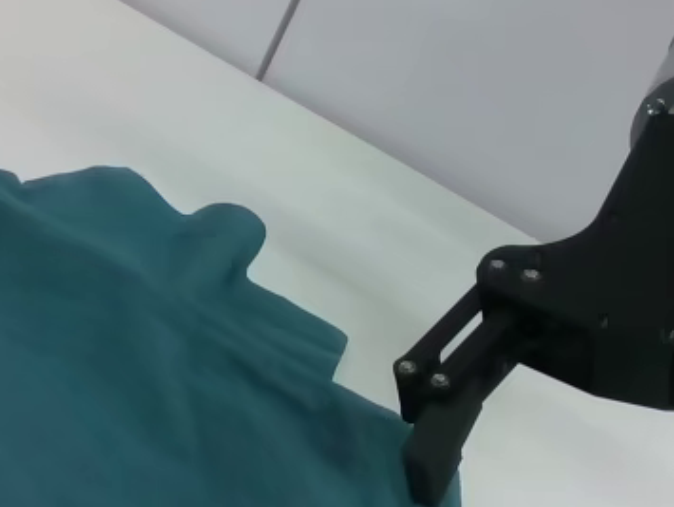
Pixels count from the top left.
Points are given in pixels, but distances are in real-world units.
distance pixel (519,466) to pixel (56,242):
225 mm
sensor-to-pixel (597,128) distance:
787 mm
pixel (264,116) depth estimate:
761 mm
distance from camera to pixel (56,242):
475 mm
